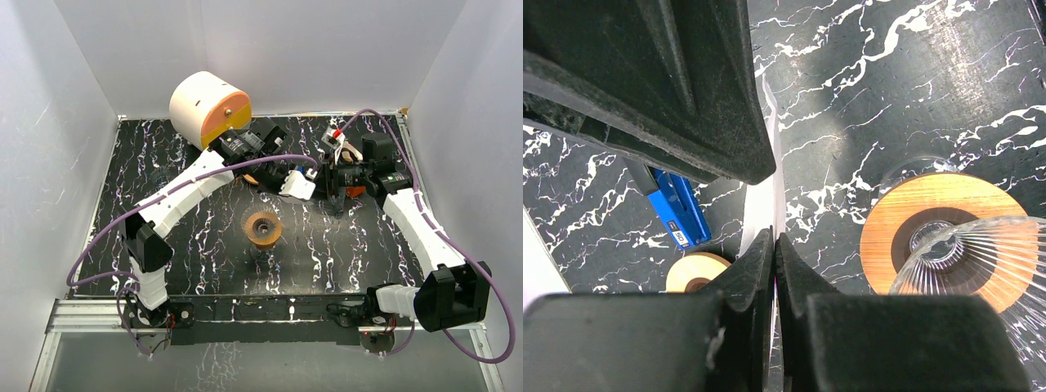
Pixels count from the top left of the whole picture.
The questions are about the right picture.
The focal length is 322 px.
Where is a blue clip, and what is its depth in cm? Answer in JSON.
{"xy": [679, 216], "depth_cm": 38.9}
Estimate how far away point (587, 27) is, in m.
0.067
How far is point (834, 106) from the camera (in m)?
0.337
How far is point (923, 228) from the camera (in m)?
0.197
